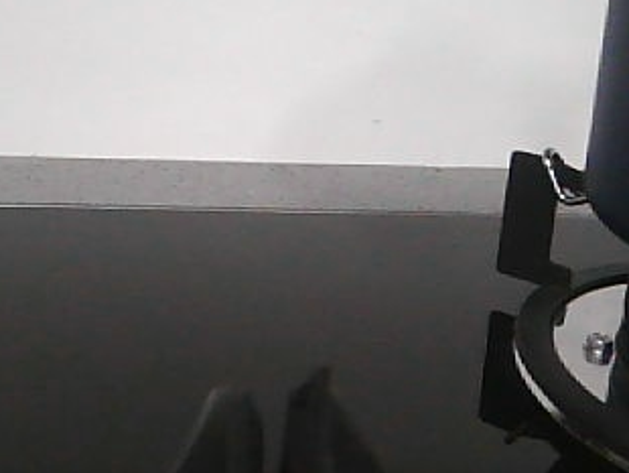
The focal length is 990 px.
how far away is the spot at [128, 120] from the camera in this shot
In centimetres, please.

The spot at [128, 120] sits about 56.0 cm away.

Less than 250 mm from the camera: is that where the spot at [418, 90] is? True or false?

False

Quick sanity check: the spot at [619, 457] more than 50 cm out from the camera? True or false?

False

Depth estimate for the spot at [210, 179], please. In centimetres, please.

It's about 53.5 cm away.

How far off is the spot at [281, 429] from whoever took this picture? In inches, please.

About 12.0 in.

